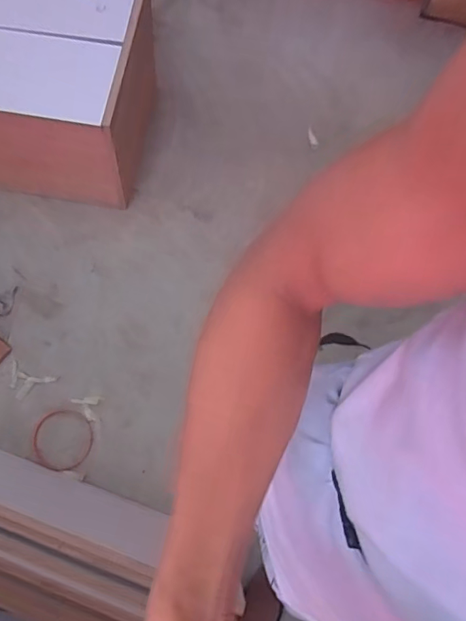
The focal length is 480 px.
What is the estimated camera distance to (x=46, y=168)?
1.362 meters

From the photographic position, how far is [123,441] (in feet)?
4.282

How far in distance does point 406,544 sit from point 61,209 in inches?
56.89

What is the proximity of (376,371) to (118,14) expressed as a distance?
4.526 feet

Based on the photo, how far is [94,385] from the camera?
52.85 inches

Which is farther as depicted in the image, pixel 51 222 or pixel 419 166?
pixel 51 222

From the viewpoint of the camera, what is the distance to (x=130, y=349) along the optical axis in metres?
1.398

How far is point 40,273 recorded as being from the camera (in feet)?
4.792

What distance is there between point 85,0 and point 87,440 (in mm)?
1205

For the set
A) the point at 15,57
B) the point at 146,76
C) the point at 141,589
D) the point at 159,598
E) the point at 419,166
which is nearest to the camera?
the point at 419,166

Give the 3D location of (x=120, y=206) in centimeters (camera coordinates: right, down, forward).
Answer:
(-36.0, -32.6, 150.2)

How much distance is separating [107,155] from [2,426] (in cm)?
80.6

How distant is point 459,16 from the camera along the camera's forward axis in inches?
76.10

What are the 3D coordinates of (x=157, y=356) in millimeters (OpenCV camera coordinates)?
(-228, 135, 1399)

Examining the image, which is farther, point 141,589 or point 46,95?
point 46,95

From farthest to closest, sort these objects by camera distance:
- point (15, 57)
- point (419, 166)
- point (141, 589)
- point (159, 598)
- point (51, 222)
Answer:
point (51, 222) → point (15, 57) → point (141, 589) → point (159, 598) → point (419, 166)

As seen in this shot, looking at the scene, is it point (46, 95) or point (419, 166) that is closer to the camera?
point (419, 166)

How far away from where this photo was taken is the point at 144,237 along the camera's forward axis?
59.08 inches

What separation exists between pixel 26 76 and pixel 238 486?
1377 mm

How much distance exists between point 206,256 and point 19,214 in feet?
2.042

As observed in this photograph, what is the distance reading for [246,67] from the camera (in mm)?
1843

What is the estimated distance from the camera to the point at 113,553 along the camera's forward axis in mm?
871

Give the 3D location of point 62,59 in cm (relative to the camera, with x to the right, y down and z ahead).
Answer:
(-46.6, -67.8, 128.0)
